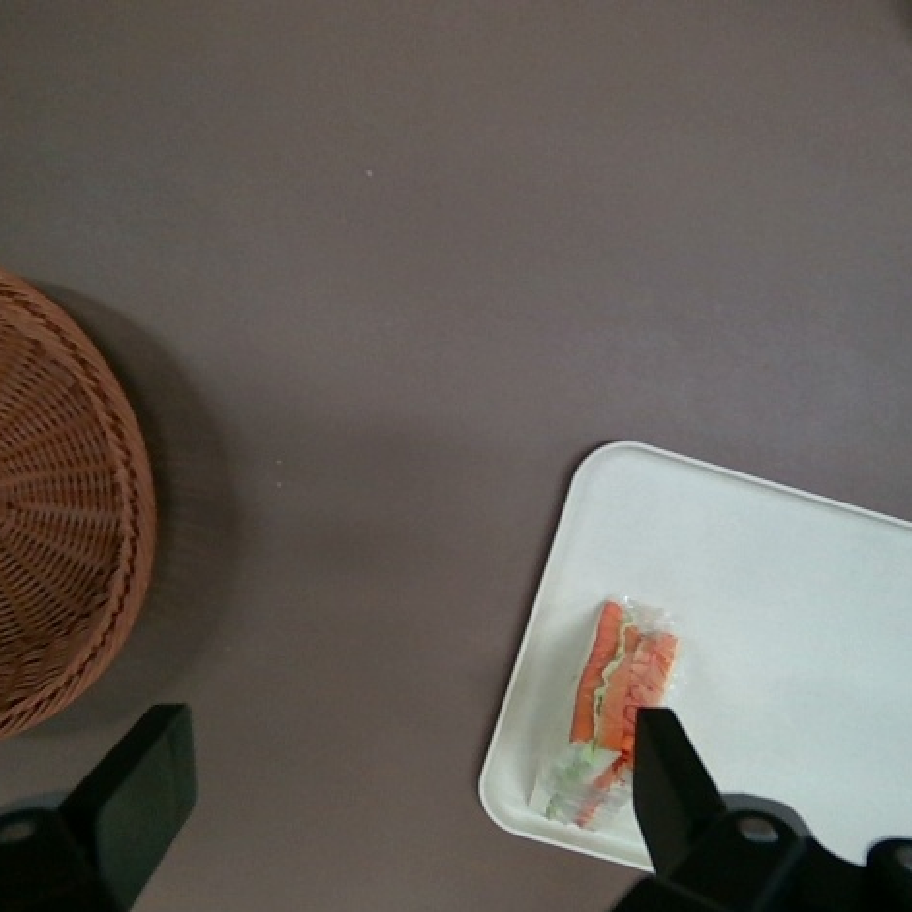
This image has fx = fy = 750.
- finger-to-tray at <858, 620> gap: 39.5 cm.
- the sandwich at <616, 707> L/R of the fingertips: Right.
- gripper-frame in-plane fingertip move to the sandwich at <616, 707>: Right 8.8 cm; down 10.8 cm.
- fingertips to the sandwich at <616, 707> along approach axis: 21.8 cm.
